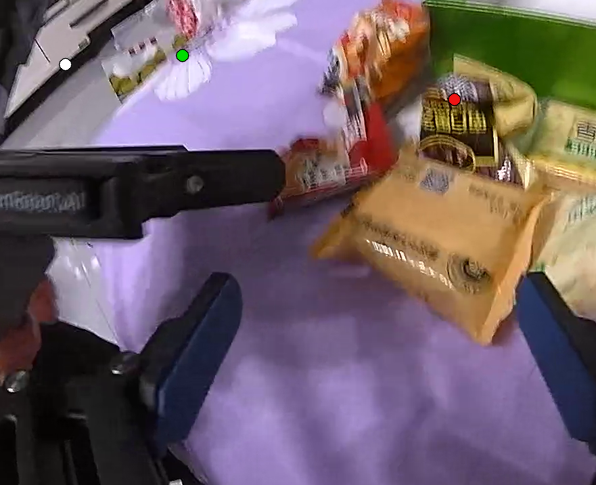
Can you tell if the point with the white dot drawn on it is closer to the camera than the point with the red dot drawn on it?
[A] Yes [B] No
[B]
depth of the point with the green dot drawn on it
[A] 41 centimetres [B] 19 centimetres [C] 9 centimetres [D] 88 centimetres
[A]
